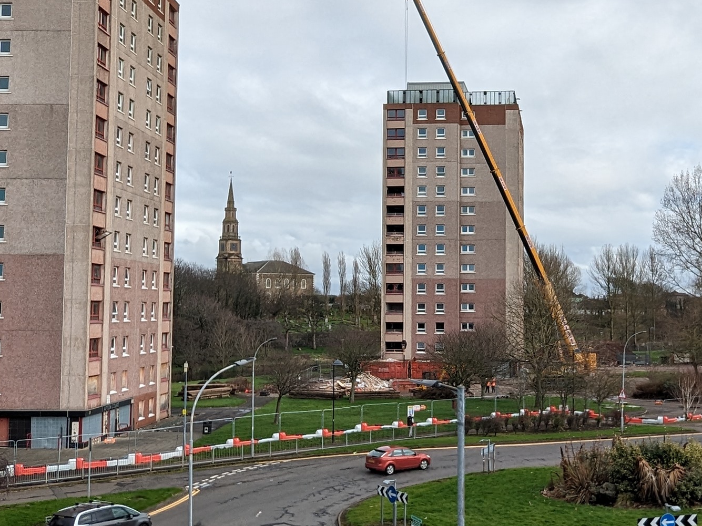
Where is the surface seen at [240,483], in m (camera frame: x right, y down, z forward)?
(-4.82, 9.85, 38.12)

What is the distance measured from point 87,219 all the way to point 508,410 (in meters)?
31.7

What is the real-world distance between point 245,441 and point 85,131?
20.5 meters

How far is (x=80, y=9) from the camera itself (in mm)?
50753

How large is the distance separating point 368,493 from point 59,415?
22.4 metres

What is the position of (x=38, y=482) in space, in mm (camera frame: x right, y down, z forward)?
(-13666, 9703, 38978)

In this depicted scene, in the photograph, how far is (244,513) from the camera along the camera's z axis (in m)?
31.5

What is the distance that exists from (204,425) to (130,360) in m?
9.50

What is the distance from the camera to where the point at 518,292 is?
240ft

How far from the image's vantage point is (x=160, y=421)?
6241 cm

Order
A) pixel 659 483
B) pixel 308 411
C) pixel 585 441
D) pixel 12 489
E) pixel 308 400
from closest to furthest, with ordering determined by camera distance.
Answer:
pixel 659 483, pixel 12 489, pixel 585 441, pixel 308 411, pixel 308 400

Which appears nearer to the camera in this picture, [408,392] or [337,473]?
[337,473]

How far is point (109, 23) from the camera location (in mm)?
53577

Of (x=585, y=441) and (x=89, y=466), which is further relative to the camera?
(x=585, y=441)

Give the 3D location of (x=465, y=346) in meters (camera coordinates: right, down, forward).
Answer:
(8.66, 6.26, 61.52)

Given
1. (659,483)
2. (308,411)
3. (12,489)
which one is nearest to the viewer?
(659,483)

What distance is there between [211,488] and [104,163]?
24.4 metres

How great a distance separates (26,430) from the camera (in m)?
49.4

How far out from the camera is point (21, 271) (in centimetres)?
5014

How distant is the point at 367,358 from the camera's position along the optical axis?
72.0 metres

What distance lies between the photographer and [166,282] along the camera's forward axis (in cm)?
6594

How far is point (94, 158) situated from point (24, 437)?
16.5 metres

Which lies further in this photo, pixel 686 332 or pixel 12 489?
pixel 686 332
